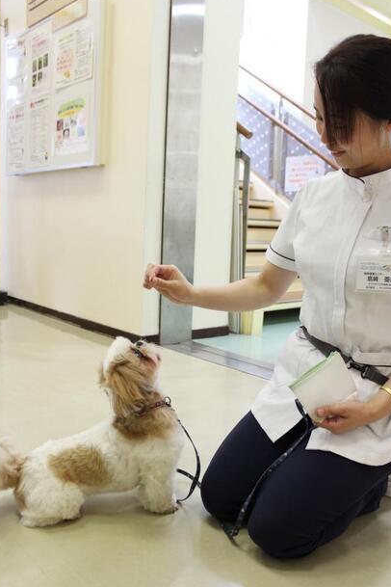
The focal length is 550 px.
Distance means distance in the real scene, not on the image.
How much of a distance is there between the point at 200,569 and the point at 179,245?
237cm

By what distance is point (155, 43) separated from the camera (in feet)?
10.5

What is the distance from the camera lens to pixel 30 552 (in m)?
1.26

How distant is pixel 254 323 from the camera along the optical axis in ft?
12.8

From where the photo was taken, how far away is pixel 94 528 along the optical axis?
1.38 metres

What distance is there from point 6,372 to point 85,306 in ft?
3.96

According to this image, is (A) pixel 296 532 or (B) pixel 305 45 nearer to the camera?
(A) pixel 296 532

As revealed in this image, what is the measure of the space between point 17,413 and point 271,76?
657 centimetres

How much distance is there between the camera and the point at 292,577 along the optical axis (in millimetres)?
1191

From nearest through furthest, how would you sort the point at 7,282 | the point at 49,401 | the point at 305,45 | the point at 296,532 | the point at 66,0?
the point at 296,532
the point at 49,401
the point at 66,0
the point at 7,282
the point at 305,45

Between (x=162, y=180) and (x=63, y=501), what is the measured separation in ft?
7.59

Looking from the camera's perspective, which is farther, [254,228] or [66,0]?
[254,228]

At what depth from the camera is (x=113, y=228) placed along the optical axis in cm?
354

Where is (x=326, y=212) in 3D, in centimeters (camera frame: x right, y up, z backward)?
(33, 20, -139)

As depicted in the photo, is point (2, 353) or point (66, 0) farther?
point (66, 0)

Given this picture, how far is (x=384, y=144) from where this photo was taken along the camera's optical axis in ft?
4.07

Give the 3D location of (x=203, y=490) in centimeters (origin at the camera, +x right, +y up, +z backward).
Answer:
(2, -52, -145)

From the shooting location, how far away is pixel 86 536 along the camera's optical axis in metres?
1.34

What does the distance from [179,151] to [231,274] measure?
0.96m

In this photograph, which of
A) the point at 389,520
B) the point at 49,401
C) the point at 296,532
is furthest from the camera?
the point at 49,401

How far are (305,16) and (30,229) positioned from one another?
17.5ft

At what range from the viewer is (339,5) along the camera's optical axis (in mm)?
7753

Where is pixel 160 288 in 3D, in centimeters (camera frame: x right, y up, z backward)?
(-10, 1, -150)
